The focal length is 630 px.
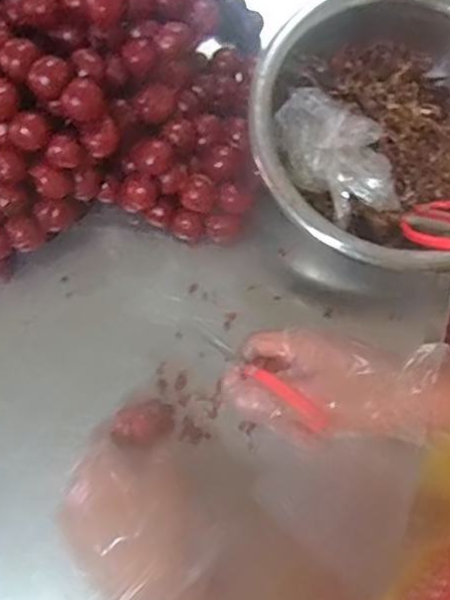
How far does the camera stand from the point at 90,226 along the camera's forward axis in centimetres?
65.9

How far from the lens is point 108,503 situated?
487 mm

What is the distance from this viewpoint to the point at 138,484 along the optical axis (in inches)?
20.15

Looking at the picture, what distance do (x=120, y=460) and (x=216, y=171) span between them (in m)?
0.294

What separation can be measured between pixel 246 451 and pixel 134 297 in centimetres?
18.9

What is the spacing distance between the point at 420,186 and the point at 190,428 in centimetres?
33.2

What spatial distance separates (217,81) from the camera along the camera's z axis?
0.669 m

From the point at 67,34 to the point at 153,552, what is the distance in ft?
1.551

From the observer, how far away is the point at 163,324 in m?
0.634

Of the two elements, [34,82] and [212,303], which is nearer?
[34,82]

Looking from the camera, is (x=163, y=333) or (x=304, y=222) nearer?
(x=304, y=222)

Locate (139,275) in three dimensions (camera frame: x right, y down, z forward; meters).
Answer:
(-0.086, -0.025, 0.642)

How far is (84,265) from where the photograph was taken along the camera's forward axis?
25.58 inches

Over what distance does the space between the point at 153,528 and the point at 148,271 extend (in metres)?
0.261

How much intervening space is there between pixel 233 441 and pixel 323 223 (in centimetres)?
22.3

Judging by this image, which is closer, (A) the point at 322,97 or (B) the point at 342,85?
(A) the point at 322,97

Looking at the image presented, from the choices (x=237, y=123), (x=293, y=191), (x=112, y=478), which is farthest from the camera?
(x=237, y=123)

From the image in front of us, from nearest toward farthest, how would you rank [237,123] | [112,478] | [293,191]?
[112,478]
[293,191]
[237,123]

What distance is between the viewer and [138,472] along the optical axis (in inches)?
20.47

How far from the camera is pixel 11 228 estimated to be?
604mm

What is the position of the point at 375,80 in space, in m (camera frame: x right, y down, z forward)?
(0.160, -0.233, 0.665)

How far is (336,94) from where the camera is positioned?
0.643m

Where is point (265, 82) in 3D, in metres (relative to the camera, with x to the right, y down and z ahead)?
(0.037, -0.202, 0.585)
